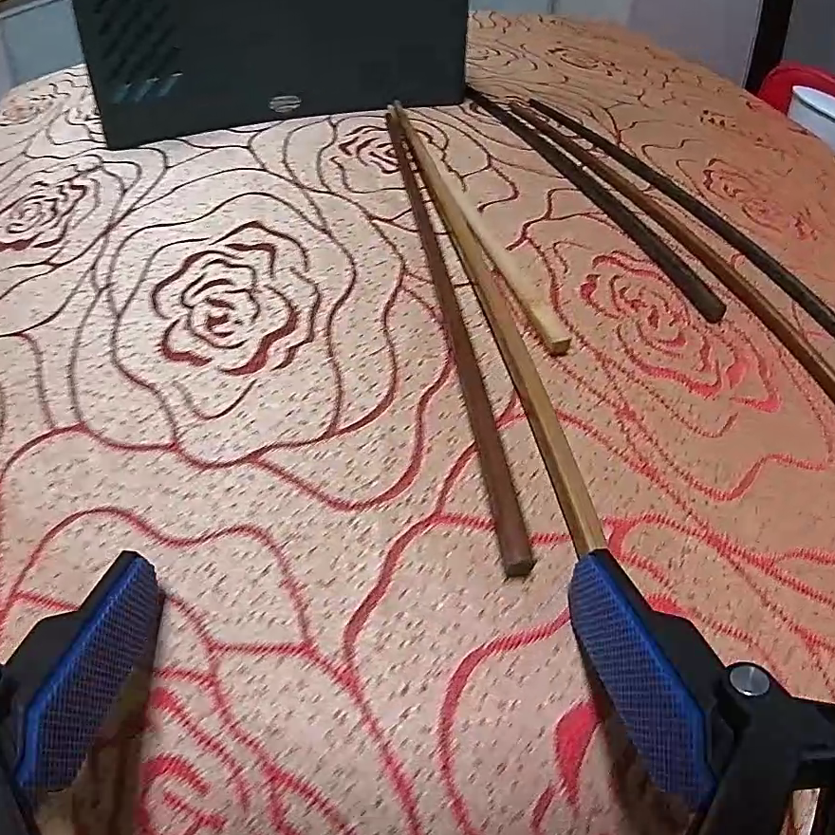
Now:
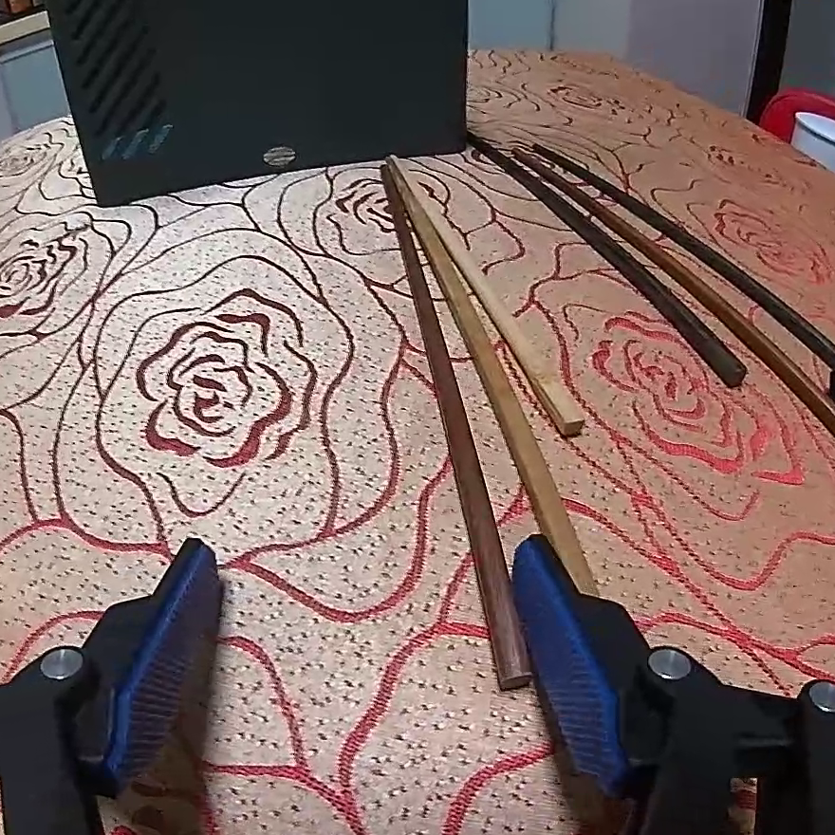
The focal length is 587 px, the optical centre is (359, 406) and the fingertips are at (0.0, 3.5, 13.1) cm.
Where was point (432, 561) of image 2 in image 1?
[430, 458]
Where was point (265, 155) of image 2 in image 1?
[271, 102]
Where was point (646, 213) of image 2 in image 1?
[636, 166]
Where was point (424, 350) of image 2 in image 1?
[425, 276]
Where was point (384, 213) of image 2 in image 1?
[386, 157]
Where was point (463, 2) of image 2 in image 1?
out of view
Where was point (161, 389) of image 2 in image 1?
[174, 309]
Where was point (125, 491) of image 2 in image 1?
[141, 398]
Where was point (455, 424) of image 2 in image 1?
[457, 341]
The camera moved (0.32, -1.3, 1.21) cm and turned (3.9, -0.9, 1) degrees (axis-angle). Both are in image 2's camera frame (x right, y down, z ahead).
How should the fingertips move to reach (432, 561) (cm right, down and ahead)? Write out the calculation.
Match in image 1: (430, 458)
Lens distortion: small
Corrected for the turn = (430, 458) rotated by (-3.9, 0.9, -1) degrees = (441, 497)
Disparity in y = 497 − 561 = -64 px
Pixels from centre = 497 − 406 = 91 px
Depth = (focal length × move down − pixels from centre × move ahead) / disparity = (587 × (-1.3) − 91 × 1.21) / (-64) = (-763.1 − 110.11) / (-64) = -873.21 / (-64) = 13.6 cm
Right of the camera = (x − centre x) × depth / focal length = (432 − 359) × 13.6 / 587 = 1.7 cm
Down from the camera = (y − centre y) × depth / focal length = (561 − 406) × 13.6 / 587 = 3.6 cm
Offset = (right, down, depth) − fingertips = (1.7, 3.6, 13.6) − (0.0, 3.5, 13.1) = (1.7, 0.1, 0.5) cm
Between the fingers? yes
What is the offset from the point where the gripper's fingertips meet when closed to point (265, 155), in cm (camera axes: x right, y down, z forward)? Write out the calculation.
Match in image 1: (271, 102)
Lens distortion: too large to triangulate
Depth by eye ≈ 28.4 cm
Right of the camera ≈ -4.9 cm
Down from the camera ≈ -13.1 cm
Offset = (right, down, depth) − fingertips = (-4.9, -13.1, 28.4) − (0.0, 3.5, 13.1) = (-4.9, -16.6, 15.3) cm
Between the fingers? no
